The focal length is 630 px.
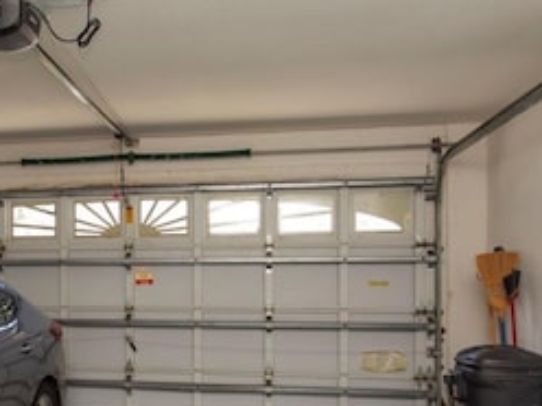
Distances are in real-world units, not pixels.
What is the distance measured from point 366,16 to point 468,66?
1.22m

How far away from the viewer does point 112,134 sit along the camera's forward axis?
223 inches

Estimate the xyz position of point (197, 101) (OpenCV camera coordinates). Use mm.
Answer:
(-584, -751, 4840)

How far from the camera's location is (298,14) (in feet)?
11.3

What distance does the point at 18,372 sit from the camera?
3454mm

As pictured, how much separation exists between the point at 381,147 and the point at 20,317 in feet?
11.5

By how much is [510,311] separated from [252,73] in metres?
2.66

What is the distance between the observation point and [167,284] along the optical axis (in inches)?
223

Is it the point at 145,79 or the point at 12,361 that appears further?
the point at 145,79

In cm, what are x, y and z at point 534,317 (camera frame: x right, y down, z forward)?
(175, 84, 493)

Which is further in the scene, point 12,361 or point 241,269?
point 241,269

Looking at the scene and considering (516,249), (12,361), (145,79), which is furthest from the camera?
(516,249)

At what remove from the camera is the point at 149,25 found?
133 inches

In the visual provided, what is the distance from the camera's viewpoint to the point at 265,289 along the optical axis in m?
5.69

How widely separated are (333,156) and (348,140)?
0.58 feet

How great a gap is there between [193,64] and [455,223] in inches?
116

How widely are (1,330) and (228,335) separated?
2589 mm

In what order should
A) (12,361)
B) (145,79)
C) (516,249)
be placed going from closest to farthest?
(12,361) < (145,79) < (516,249)

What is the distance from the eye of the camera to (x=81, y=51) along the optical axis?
3648 mm

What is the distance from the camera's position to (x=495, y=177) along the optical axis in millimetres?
5845

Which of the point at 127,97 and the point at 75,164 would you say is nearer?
the point at 127,97

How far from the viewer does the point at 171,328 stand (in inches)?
221

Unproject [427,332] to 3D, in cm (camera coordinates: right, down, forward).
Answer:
(125, 113, 572)
